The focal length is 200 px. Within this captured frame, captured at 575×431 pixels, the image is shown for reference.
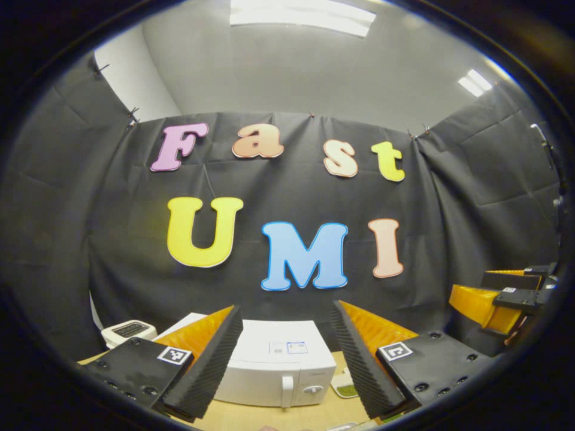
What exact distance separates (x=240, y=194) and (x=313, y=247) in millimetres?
403

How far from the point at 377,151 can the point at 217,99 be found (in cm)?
221.3

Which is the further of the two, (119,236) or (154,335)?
(119,236)

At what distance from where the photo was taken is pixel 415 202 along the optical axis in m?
0.90

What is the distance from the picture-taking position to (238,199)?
0.80 meters

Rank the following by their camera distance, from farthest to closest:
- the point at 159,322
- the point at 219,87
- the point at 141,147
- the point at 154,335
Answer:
the point at 219,87 → the point at 141,147 → the point at 159,322 → the point at 154,335

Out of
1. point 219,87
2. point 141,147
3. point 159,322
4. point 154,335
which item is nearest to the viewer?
point 154,335

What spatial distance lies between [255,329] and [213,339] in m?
0.50

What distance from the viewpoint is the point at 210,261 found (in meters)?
0.70

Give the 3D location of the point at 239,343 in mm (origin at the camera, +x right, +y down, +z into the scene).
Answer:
(-123, 375, 379)

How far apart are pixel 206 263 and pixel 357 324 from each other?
704mm

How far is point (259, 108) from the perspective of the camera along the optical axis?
213.4 centimetres

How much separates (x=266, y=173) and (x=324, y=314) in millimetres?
745

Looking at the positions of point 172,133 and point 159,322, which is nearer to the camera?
point 159,322

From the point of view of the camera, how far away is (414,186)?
93.6cm

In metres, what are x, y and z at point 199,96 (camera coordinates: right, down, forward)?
(-1.177, -1.849, 1.914)

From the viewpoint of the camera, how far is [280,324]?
0.53 m

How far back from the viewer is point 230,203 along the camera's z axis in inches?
30.85

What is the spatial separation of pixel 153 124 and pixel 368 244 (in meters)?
1.47

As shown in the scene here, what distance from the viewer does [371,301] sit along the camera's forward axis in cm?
71.9

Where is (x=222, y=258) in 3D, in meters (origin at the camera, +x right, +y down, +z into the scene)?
(-0.257, 0.192, 0.709)

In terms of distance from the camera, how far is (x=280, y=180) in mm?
845

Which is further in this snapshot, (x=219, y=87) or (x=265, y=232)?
(x=219, y=87)
